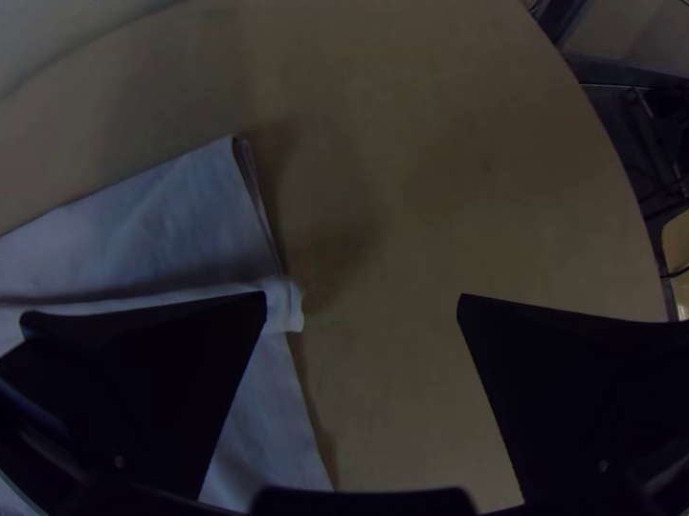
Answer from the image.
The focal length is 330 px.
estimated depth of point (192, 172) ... 18.2 cm.
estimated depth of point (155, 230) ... 17.6 cm.
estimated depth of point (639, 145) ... 120.8 cm.
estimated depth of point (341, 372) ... 16.9 cm.
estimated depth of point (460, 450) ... 16.1 cm.
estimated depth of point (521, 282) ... 18.0 cm.
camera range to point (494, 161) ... 19.4 cm.
